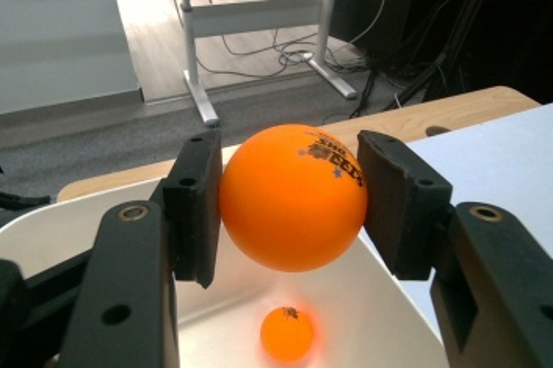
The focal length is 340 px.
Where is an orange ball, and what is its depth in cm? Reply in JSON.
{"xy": [292, 194], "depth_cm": 9.4}
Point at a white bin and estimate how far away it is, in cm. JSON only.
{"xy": [36, 227], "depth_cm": 18.4}
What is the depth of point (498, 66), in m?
1.43
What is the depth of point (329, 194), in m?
0.09
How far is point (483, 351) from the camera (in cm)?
6.1
